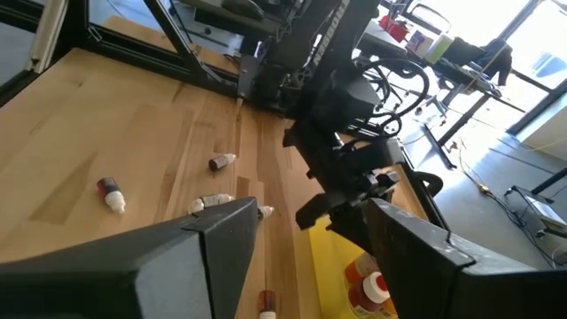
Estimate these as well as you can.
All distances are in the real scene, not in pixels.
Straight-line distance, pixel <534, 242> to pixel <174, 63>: 3262 millimetres.
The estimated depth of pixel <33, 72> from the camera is 430 millimetres.
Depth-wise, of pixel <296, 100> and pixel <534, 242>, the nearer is pixel <296, 100>.
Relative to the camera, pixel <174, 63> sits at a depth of 589 millimetres.
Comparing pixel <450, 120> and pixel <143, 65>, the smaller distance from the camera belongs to pixel <143, 65>.
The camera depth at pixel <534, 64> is 3722 millimetres.
